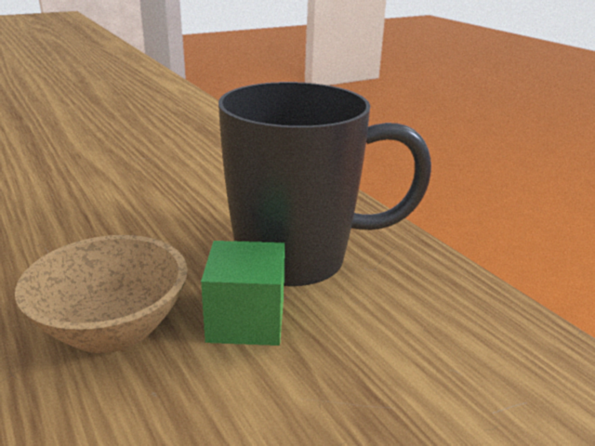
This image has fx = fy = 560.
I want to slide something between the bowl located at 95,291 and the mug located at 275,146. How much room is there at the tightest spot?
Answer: around 0.04 m
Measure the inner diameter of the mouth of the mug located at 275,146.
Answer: around 0.08 m
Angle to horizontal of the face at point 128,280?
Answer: around 55°
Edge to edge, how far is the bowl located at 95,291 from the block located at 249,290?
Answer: around 0.01 m
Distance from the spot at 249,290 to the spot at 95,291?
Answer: around 0.10 m
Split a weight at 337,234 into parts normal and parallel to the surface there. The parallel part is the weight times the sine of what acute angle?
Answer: around 84°
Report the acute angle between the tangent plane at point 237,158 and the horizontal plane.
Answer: around 88°
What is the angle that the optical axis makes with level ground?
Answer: around 29°
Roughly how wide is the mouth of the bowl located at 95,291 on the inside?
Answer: around 0.07 m
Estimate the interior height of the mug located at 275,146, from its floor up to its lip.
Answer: around 0.09 m
